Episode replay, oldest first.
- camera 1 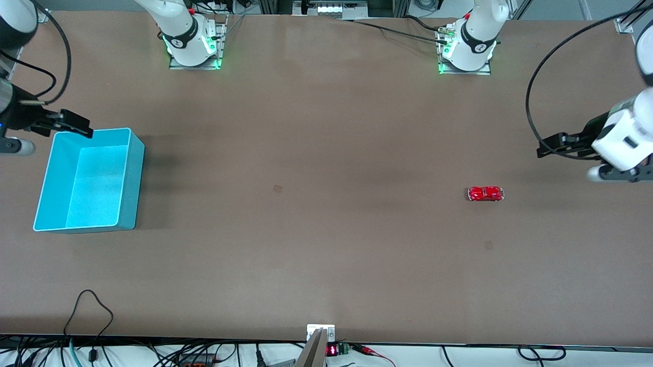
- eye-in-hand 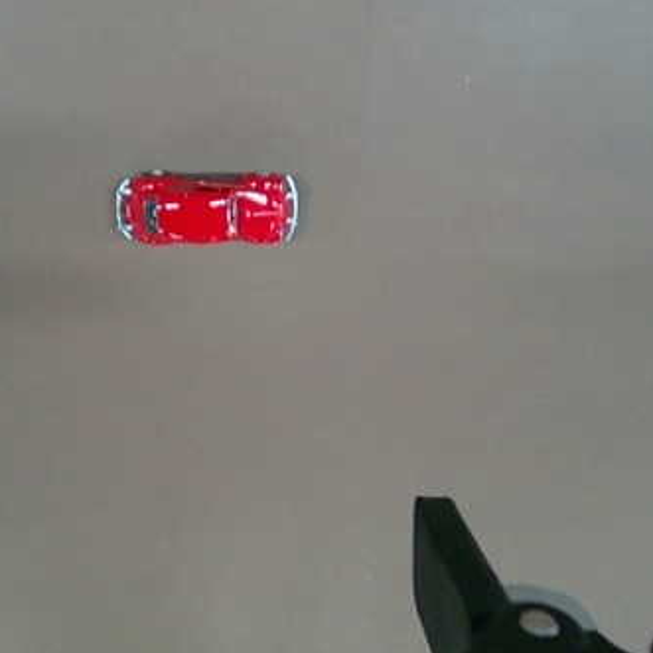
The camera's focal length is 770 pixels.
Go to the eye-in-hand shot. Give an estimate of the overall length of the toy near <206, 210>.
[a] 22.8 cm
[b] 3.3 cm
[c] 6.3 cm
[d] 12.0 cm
d
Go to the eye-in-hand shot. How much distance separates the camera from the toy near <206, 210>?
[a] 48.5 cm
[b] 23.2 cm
a
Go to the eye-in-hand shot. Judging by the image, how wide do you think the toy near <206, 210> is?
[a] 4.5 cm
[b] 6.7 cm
a
